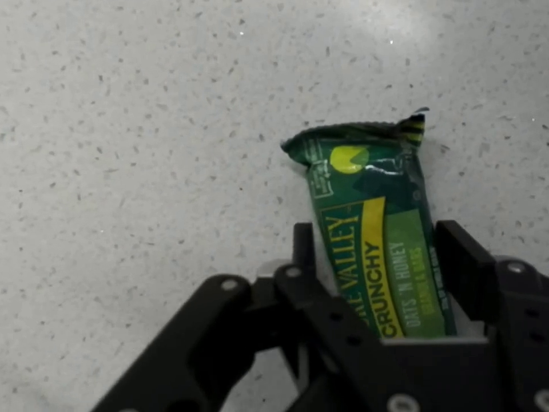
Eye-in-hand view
What margin of depth does the spot at pixel (124,260) have over the spot at pixel (485,122)? Report lengths in millimetres.
It's 39 millimetres deeper.
the depth at the spot at pixel (341,47)? Report lengths in millimetres.
Close to 170 millimetres.
At what distance from the camera does the spot at pixel (393,48) appear? Report lengths in millimetres.
The camera is 165 millimetres from the spot at pixel (393,48).
If I'm looking through this camera, how far away is the spot at pixel (433,206)? Report lengths in millimetres.
It's roughly 166 millimetres from the lens.
Camera-to-spot at pixel (34,159) range? Report lengths in millimetres.
204 millimetres, roughly.
Estimate, in the real 3D scene, the distance from the spot at pixel (341,47) to the spot at pixel (124,260). Report lengths in millimetres.
Estimated: 136 millimetres.
Is the spot at pixel (160,241) more than 400 millimetres from where the picture was taken?
Nope.
